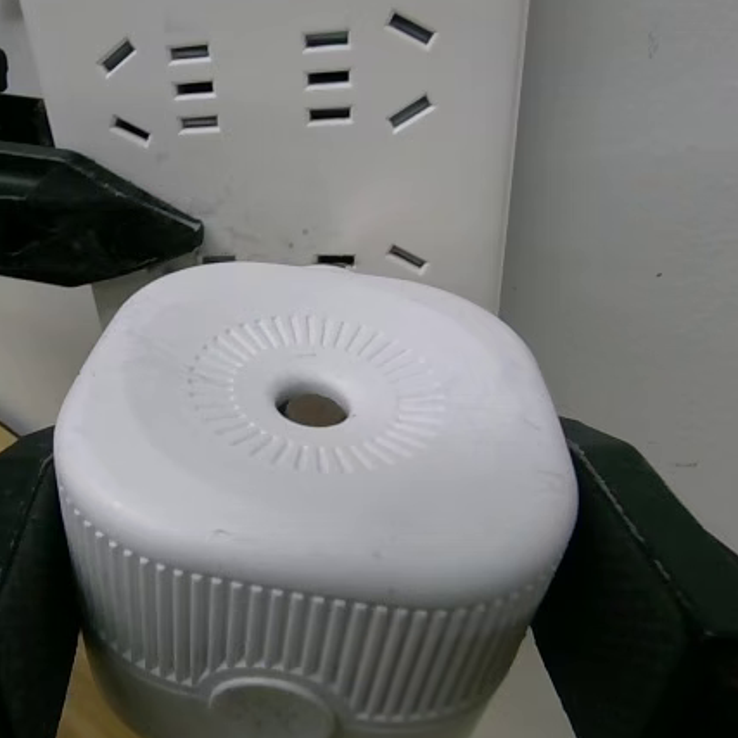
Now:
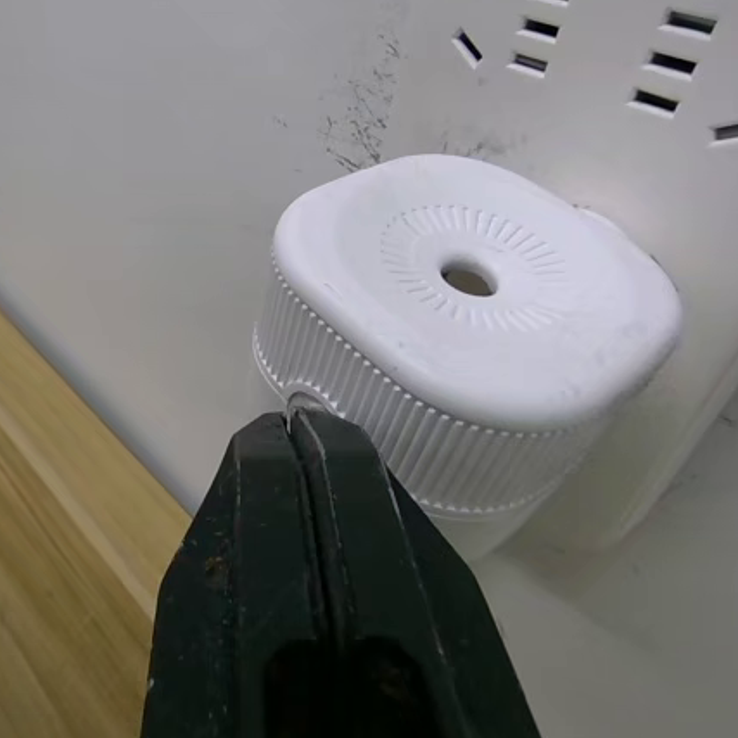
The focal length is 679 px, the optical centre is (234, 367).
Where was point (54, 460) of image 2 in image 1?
out of view
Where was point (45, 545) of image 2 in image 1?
out of view
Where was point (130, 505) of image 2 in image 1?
hidden
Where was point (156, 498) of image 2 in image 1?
hidden
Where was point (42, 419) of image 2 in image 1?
out of view
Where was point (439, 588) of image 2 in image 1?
on the gripper
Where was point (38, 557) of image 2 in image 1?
out of view
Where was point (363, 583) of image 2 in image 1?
on the gripper
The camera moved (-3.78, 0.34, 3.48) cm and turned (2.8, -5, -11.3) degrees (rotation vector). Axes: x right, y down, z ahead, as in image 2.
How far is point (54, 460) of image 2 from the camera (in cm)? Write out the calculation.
Match in image 1: out of view, so can't triangulate
Estimated depth ≈ 39.0 cm
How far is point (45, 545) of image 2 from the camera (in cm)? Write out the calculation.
Match in image 1: out of view, so can't triangulate
Estimated depth ≈ 34.5 cm
